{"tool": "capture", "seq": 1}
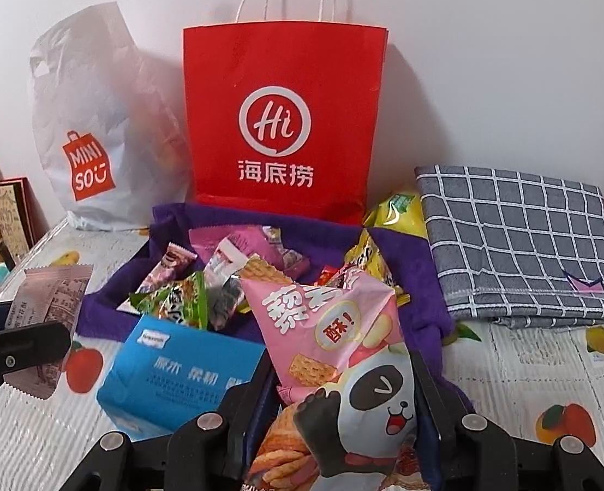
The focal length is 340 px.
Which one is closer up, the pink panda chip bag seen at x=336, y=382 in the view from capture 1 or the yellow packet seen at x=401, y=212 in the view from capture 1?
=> pink panda chip bag
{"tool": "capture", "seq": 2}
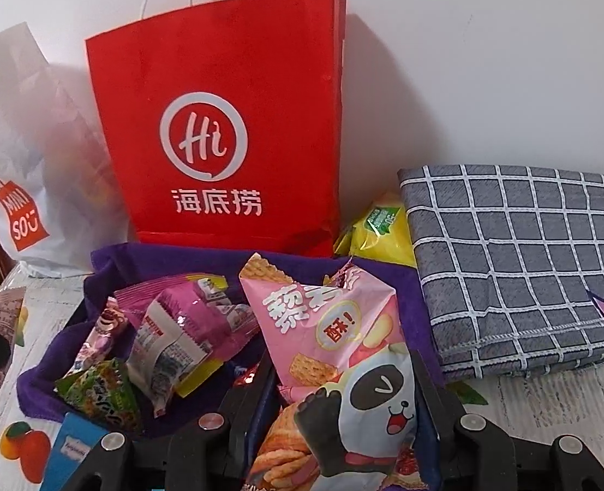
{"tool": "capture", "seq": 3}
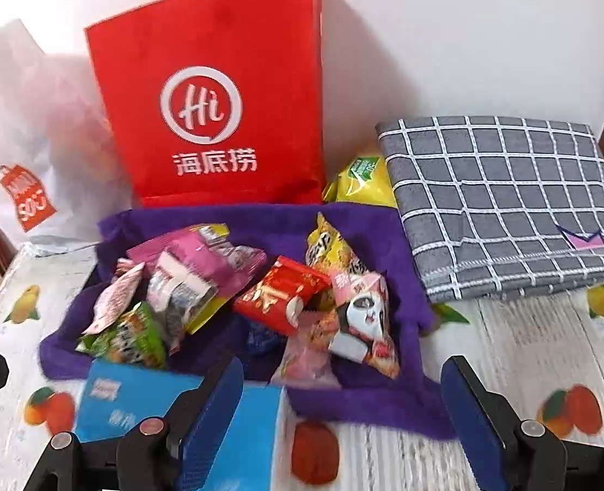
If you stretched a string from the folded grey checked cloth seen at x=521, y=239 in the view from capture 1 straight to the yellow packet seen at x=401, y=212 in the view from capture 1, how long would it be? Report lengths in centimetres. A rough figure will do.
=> 17
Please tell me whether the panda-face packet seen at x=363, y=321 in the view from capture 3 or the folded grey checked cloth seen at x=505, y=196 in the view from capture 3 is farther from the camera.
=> folded grey checked cloth
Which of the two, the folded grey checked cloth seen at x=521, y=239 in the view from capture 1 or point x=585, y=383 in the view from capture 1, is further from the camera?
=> folded grey checked cloth seen at x=521, y=239 in the view from capture 1
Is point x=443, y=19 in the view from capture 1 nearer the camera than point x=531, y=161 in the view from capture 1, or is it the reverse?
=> point x=443, y=19 in the view from capture 1
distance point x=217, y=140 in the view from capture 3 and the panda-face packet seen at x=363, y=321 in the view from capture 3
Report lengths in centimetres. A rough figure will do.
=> 23
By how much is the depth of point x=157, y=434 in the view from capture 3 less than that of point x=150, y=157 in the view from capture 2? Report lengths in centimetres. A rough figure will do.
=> 22
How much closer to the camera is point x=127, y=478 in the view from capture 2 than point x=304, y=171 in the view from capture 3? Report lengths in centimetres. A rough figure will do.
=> 29
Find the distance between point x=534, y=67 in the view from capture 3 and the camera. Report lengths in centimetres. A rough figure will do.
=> 33
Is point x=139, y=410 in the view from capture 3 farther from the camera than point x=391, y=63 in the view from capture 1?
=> No
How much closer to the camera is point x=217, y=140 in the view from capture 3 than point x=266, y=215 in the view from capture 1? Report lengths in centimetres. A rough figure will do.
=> 10
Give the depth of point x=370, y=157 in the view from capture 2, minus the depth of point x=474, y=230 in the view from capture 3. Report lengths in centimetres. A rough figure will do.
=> 7
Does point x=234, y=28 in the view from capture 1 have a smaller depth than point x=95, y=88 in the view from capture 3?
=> Yes
